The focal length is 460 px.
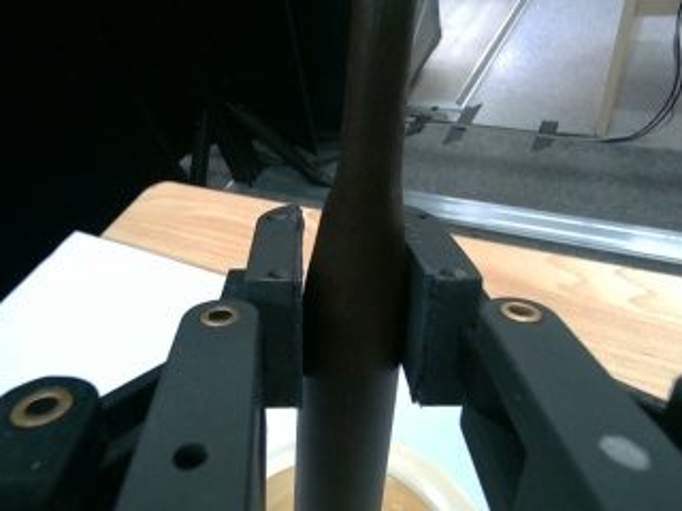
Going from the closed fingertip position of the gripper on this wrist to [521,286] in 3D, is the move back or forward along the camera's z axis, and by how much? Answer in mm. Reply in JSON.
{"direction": "forward", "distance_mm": 206}

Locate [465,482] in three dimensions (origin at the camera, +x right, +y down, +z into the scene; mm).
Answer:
(60, 110, 226)

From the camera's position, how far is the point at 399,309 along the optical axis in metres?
0.091

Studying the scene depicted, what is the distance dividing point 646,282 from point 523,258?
0.239ft

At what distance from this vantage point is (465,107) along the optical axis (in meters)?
1.604

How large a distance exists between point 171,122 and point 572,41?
1443 millimetres

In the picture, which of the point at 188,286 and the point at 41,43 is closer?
the point at 188,286

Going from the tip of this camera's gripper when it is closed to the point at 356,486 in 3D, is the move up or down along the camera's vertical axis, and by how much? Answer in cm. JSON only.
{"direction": "down", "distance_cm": 4.1}

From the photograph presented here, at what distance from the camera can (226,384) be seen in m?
0.060

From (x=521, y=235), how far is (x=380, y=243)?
1.193m

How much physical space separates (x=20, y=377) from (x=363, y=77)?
0.364 metres

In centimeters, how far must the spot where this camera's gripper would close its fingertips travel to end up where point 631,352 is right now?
23.6

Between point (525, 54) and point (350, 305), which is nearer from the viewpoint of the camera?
point (350, 305)

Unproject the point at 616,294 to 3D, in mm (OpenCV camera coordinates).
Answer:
(172, 25, 300)

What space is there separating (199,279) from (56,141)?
77.9cm

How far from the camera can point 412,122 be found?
1612 mm

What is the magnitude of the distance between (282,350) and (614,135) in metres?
1.539

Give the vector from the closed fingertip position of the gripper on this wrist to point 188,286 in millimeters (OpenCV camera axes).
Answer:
(-119, 15, 238)

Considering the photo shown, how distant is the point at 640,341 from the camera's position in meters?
0.278

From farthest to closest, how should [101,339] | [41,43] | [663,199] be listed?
1. [663,199]
2. [41,43]
3. [101,339]

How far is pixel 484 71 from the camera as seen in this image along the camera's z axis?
1.723m

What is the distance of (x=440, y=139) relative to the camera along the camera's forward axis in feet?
4.983

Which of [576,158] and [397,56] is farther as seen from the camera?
[576,158]

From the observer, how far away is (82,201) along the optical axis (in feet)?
3.247

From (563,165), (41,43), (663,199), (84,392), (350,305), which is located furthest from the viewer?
(563,165)

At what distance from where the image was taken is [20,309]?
0.372 m

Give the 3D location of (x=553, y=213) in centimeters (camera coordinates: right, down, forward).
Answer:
(53.9, -10.6, 121.7)
